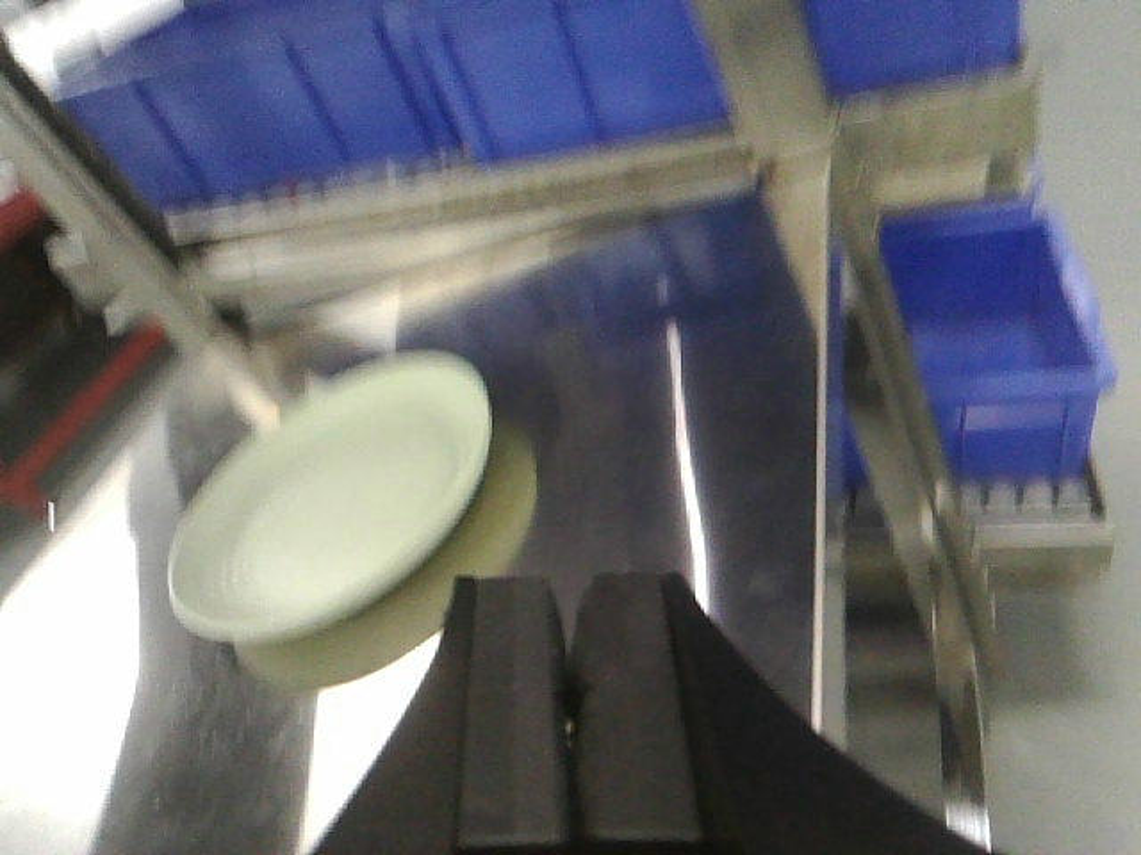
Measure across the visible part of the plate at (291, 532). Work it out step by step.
Actual size ≈ 22.5 cm
Endpoints: (175, 613), (486, 398)
Size in the image = √((486 - 175)² + (613 - 398)²) = 378 px
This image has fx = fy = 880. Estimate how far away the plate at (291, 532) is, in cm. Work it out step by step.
Depth = focal length · actual size / size in the image = 880 · 22.5 / 378 = 52.4 cm
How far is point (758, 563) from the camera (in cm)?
40.6
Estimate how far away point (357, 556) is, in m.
0.526
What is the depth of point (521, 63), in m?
0.715
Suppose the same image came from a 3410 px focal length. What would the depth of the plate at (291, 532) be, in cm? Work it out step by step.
Depth = focal length · actual size / size in the image = 3410 · 22.5 / 378 = 203.0 cm
